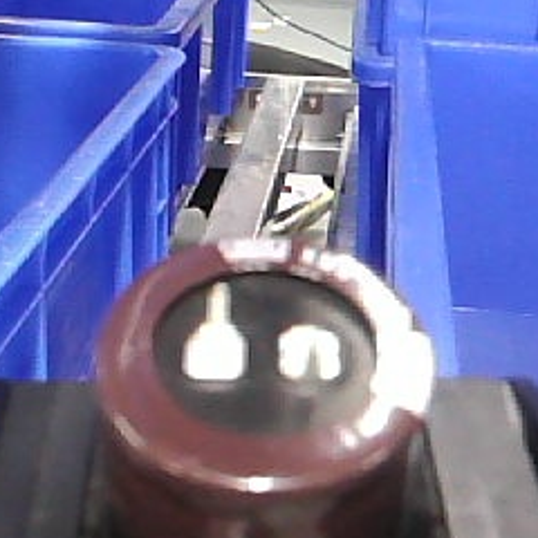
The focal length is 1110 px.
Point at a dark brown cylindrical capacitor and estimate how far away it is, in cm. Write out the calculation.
Location: (263, 368)
Endpoints: (106, 451), (400, 514)
Size in the image = √((400 − 106)² + (514 − 451)²) = 301 px
True size ≈ 2.7 cm
Depth = focal length × true size ÷ size in the image = 1110 × 2.7 ÷ 301 = 10.0 cm
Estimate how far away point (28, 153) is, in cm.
67.4
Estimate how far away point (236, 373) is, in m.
0.098
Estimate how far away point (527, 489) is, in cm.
9.6
